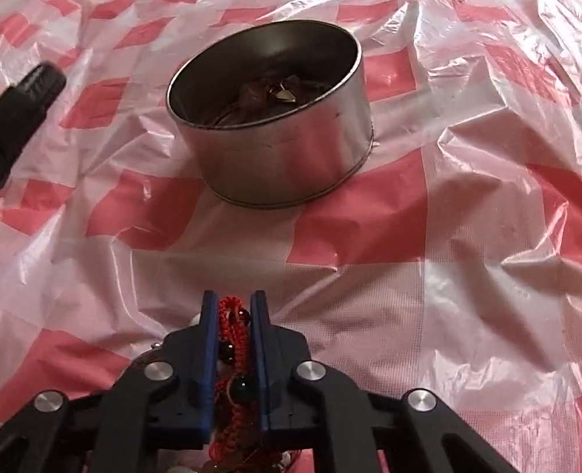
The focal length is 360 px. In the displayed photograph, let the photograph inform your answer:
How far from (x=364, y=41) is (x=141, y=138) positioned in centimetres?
17.1

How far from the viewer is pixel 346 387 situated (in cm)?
7.5

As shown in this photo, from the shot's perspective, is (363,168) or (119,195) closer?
(363,168)

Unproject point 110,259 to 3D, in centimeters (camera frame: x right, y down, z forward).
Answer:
(-8.5, 1.2, 15.4)

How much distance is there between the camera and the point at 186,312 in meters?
0.139

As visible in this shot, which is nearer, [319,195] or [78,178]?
[319,195]

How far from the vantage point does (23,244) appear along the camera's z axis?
175 mm

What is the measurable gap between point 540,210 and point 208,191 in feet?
0.525

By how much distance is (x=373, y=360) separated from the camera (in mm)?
113

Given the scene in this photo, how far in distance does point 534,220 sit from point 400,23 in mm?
185

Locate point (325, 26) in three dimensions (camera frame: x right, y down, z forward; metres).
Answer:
(0.022, -0.110, 0.164)

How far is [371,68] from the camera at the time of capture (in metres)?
0.209

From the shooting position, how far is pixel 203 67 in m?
0.182

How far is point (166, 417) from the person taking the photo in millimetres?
65

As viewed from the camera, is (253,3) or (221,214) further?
(253,3)

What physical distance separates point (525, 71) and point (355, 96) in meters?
0.132

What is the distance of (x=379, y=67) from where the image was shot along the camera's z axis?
0.208 metres

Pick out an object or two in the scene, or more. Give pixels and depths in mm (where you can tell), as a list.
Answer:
- red-and-white checked plastic sheet (493,153): 139 mm
- red cord bracelet (230,315)
